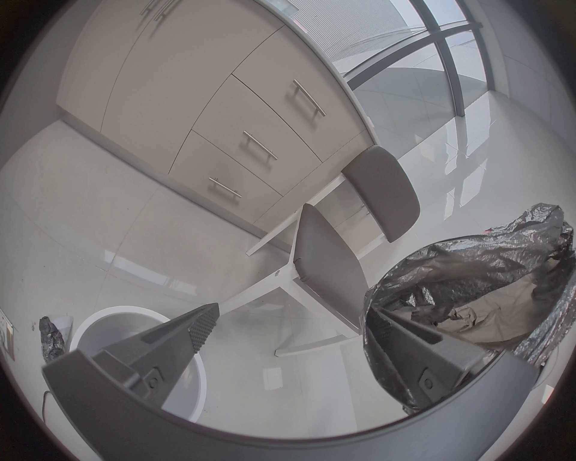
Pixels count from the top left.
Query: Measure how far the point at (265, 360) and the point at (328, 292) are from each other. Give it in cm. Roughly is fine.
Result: roughly 49 centimeters
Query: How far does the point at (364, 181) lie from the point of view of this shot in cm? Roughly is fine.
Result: roughly 51 centimeters
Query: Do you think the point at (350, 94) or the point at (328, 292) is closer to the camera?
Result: the point at (328, 292)
